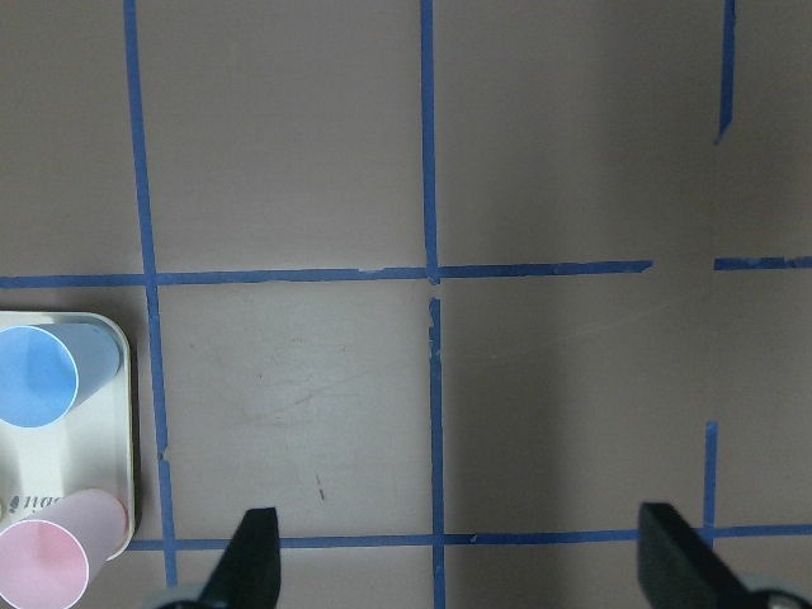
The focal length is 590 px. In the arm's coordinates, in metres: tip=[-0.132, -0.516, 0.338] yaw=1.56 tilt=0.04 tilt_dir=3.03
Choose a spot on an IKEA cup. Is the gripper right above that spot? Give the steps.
IKEA cup: at (55, 364)
Going straight down, the gripper lands at: (425, 344)
Gap right in the picture ≈ -0.309 m
Gap up in the picture ≈ -0.008 m
Picture right, in the arm's axes = (cos(yaw), sin(yaw)) = (cos(1.56), sin(1.56)) = (0.011, 1.000)
Picture up, in the arm's axes = (-sin(yaw), cos(yaw)) = (-1.000, 0.011)
Move = gap right × picture right + gap up × picture up = -0.309 × (0.011, 1.000) + (-0.008) × (-1.000, 0.011) = (0.005, -0.309) m
Goal = tip + move = (-0.132, -0.516) + (0.005, -0.309) = (-0.127, -0.825) m
Length of the move = √(0.005² + (-0.309)²) = 0.309 m
Lined up (within 0.02 m)? 0.309 ≥ 0.02, so no
